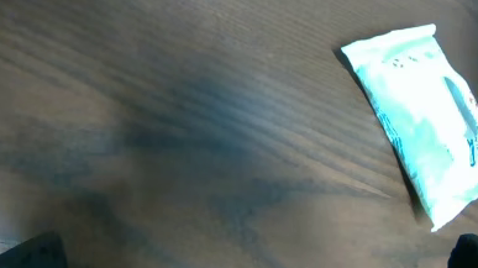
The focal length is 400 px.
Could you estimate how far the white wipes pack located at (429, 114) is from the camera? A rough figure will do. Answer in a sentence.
The distance from the camera to the white wipes pack located at (429, 114) is 24 centimetres.
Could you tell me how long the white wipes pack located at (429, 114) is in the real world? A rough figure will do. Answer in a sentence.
The span of the white wipes pack located at (429, 114) along its longest direction is 12 centimetres.
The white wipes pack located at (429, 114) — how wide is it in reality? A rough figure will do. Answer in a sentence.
The physical width of the white wipes pack located at (429, 114) comes out to 6 centimetres.
